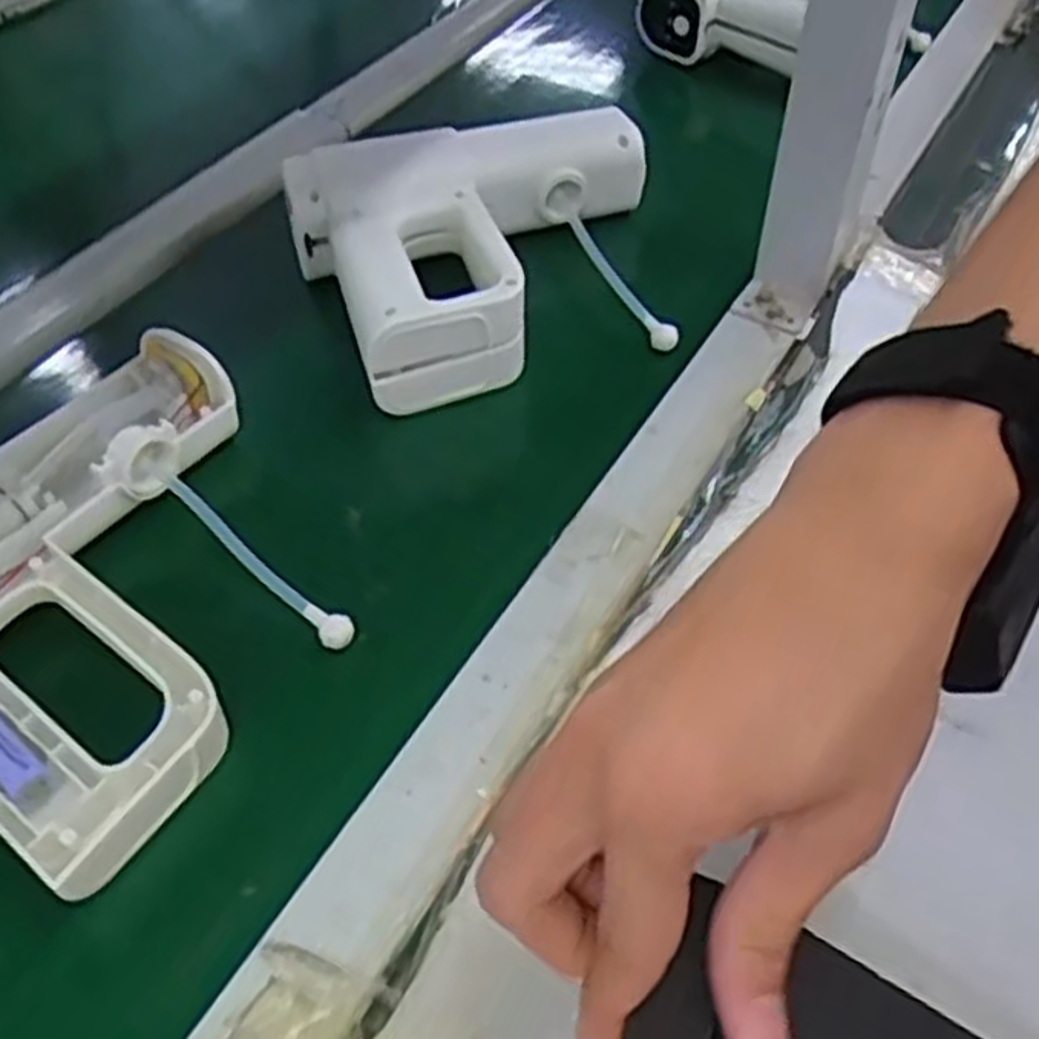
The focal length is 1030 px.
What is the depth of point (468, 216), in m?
0.540
